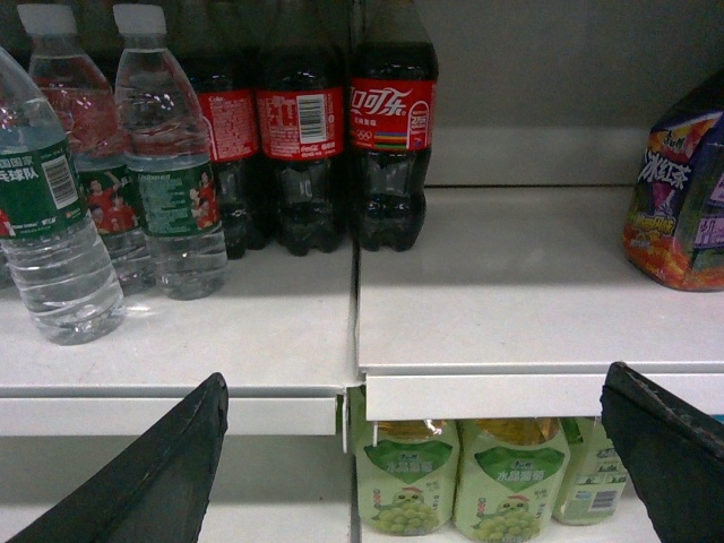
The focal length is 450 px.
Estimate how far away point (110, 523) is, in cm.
6.2
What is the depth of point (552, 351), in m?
0.320
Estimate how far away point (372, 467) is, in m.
0.416
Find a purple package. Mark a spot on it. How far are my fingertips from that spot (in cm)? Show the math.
Where the fingertips would meet: pixel (409, 383), depth ≈ 10.1 cm
Purple package: pixel (679, 192), depth ≈ 36.1 cm
Ahead = object depth − fingertip depth = 36.1 − 10.1 = 26.0 cm
Right of the fingertips ≈ 24.1 cm
Down from the fingertips ≈ -9.5 cm
Straight-line distance = √(ahead² + right² + down²) = √(26.0² + 24.1² + (-9.5)²) = 36.7 cm
